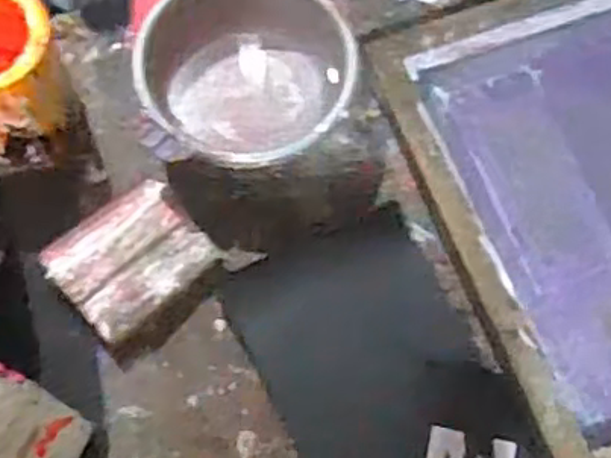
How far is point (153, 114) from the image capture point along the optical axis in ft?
2.666

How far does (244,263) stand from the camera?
0.836 m

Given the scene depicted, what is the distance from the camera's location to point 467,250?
2.650 ft

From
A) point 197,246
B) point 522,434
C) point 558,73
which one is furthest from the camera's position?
point 558,73

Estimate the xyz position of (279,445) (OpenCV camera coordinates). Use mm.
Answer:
(-23, 192, 790)

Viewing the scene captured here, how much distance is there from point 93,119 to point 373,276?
32.4 centimetres

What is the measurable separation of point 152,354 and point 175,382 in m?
0.034

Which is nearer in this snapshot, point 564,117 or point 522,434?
point 522,434

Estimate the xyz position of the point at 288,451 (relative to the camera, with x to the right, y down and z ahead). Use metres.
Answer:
(-0.015, 0.197, 0.788)

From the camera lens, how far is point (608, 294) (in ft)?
2.731

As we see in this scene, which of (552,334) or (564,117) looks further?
(564,117)

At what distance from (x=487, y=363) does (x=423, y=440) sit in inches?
3.88

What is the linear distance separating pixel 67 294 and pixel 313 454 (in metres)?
0.261

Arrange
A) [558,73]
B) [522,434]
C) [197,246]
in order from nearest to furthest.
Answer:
[522,434], [197,246], [558,73]

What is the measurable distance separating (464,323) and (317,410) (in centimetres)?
15.4

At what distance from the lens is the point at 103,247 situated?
82.6cm

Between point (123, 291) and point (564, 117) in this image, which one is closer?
point (123, 291)

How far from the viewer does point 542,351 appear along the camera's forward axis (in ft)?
2.560

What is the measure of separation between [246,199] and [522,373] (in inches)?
11.80

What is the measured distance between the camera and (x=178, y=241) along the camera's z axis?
2.746 feet

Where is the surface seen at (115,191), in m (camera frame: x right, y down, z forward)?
(-0.181, -0.035, 0.868)

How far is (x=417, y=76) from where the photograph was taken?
35.83 inches

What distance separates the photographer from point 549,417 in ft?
2.447
